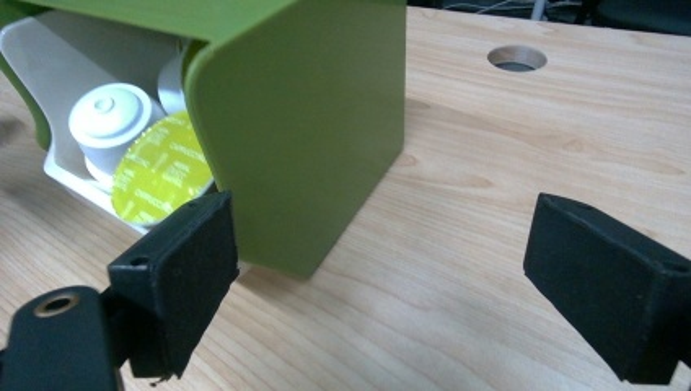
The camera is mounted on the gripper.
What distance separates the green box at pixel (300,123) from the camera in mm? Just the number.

136

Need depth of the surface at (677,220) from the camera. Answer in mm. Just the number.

189

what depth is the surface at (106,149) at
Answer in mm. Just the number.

161

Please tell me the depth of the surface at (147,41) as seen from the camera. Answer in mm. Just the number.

200

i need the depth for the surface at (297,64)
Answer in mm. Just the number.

123

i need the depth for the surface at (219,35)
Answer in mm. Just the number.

96

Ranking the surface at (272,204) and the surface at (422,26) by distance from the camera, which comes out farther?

surface at (422,26)

